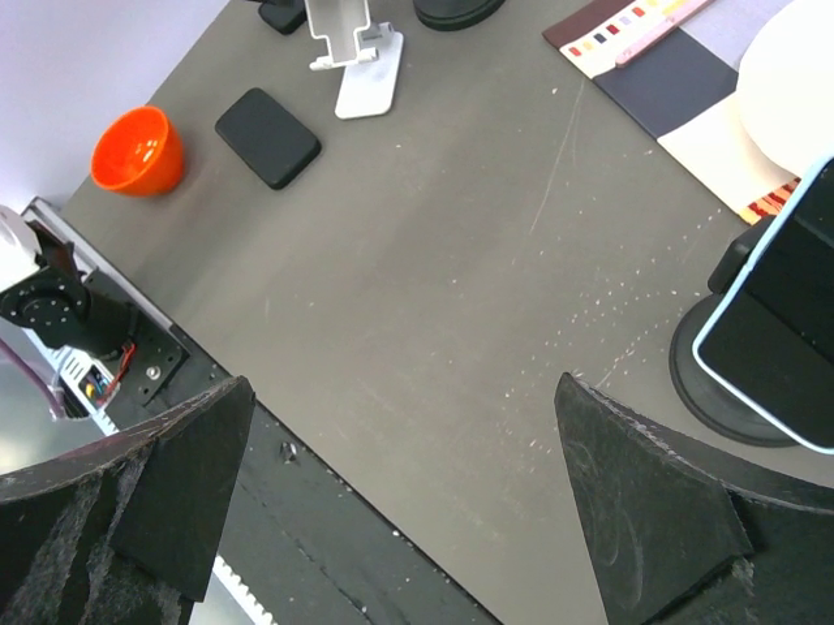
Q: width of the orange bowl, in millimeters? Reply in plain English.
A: The physical width of the orange bowl comes out to 107 mm.
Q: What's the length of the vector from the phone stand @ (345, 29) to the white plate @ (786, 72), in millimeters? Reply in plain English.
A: The straight-line distance between the phone stand @ (345, 29) and the white plate @ (786, 72) is 381 mm.
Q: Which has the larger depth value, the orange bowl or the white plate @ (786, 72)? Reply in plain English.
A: Between the orange bowl and the white plate @ (786, 72), the object deeper in the scene is the orange bowl.
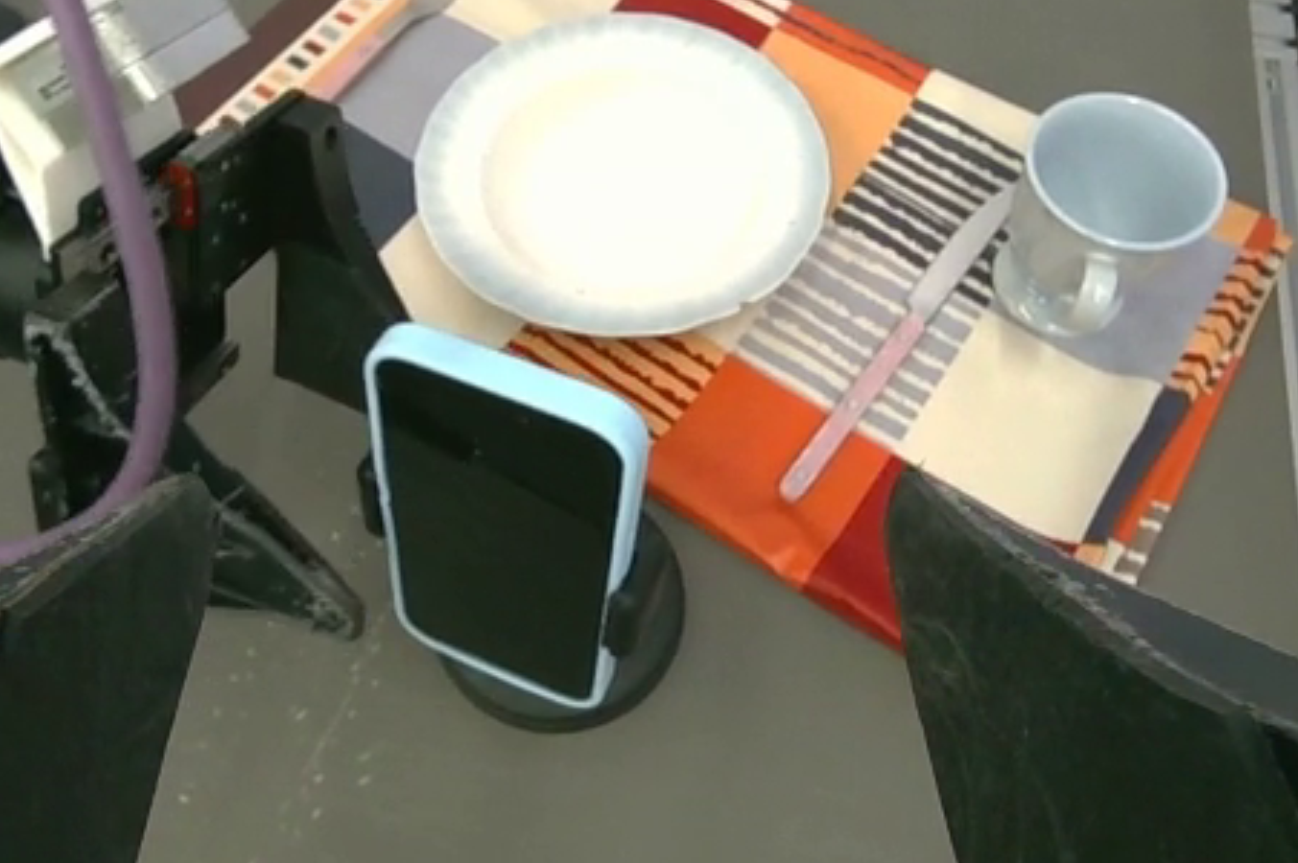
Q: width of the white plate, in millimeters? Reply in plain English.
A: The physical width of the white plate comes out to 210 mm.
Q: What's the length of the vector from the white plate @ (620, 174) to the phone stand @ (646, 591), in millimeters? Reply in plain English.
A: The straight-line distance between the white plate @ (620, 174) and the phone stand @ (646, 591) is 322 mm.
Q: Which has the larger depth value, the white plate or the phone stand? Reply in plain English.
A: Between the white plate and the phone stand, the object deeper in the scene is the white plate.
